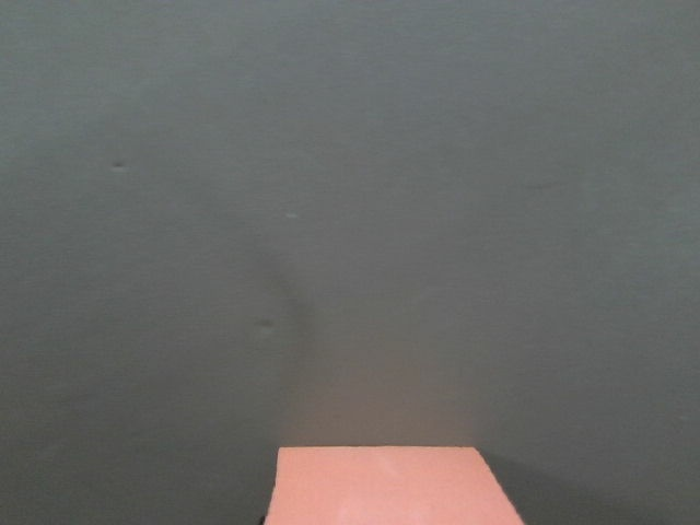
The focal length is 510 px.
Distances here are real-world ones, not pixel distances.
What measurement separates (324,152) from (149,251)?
0.060m

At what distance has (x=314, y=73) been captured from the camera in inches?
5.92

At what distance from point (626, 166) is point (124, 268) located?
15.6 centimetres

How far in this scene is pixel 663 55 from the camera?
0.501ft

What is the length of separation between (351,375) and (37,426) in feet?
0.322

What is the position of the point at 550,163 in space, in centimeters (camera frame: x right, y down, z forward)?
(6.1, -3.1, 15.5)

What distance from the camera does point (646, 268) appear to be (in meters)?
0.158

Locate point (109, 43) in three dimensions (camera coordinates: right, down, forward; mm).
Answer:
(-70, -65, 148)

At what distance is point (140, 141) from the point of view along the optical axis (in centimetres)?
15.1

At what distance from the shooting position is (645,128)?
0.507 feet

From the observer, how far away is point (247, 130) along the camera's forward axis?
0.151 metres

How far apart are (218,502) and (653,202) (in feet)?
0.539

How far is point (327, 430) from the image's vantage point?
0.523 feet

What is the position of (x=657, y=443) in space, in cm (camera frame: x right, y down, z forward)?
(9.9, 5.7, 16.3)

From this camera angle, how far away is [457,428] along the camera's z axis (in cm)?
16.1

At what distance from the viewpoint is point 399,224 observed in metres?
0.155

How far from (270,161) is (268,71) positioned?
0.026 metres

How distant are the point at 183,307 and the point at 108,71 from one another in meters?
0.073
